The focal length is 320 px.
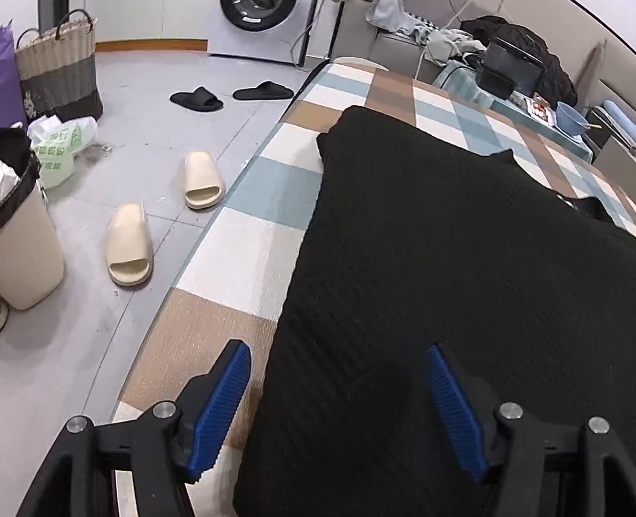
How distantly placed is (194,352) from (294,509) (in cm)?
8.5

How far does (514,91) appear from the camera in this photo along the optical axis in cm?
103.3

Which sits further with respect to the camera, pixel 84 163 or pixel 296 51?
pixel 296 51

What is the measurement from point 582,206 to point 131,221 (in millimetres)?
991

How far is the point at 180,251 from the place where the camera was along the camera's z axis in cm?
83.0

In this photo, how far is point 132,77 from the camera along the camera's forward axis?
1.559 metres

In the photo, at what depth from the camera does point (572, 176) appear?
39.5 cm

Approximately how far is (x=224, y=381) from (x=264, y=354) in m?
0.059

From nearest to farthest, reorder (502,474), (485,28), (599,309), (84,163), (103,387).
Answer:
(502,474) < (599,309) < (103,387) < (84,163) < (485,28)

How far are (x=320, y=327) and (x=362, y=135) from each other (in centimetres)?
17.9

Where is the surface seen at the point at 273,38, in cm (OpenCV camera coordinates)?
(-30.3, -140.1, 169.9)

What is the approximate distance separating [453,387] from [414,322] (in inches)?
2.67

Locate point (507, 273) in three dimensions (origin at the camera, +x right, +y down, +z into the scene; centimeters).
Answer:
(13.1, 1.0, 19.6)

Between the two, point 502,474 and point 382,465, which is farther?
point 382,465

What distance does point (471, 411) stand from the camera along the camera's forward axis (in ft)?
0.275

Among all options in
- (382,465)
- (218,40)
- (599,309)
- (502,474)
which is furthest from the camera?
(218,40)

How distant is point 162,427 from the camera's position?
66 mm

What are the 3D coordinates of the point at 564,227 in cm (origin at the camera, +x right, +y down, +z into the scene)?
(23.6, -3.0, 24.3)

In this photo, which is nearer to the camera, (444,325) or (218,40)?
(444,325)

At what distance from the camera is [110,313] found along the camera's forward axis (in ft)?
2.184

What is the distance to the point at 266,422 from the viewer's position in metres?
0.126

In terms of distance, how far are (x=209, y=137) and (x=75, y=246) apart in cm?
69.8

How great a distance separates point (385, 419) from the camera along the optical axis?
130mm
